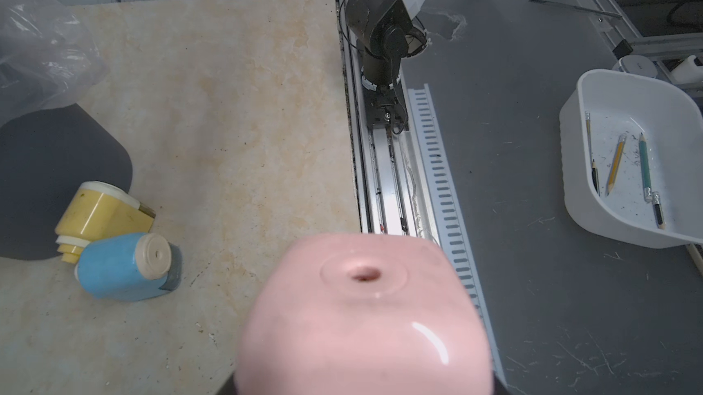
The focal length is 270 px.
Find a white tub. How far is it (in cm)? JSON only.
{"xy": [631, 103], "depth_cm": 43.6}
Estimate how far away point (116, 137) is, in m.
0.44
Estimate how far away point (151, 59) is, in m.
0.52
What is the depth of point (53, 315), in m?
0.33
